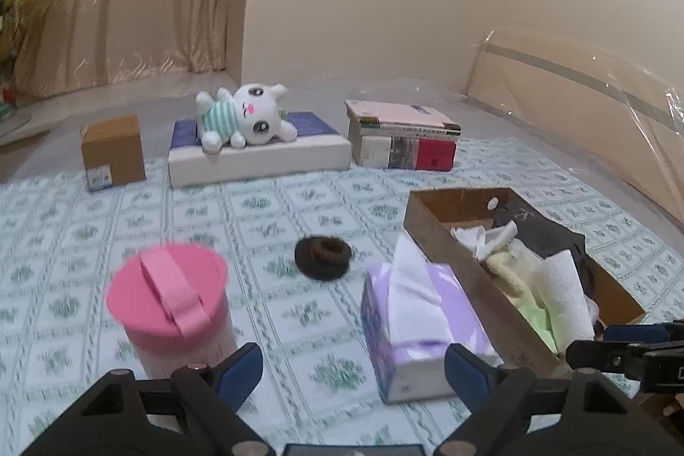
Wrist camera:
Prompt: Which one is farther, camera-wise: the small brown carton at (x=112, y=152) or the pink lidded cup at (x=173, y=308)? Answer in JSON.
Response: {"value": "small brown carton"}

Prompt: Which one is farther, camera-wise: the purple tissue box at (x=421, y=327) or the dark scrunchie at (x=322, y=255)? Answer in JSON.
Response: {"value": "dark scrunchie"}

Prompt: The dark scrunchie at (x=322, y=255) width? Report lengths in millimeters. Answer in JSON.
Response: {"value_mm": 74}

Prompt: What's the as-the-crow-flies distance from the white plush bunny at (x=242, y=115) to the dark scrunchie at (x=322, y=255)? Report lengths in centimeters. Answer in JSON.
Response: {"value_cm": 32.9}

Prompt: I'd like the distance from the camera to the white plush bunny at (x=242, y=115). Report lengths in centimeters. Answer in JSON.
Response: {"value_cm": 57.7}

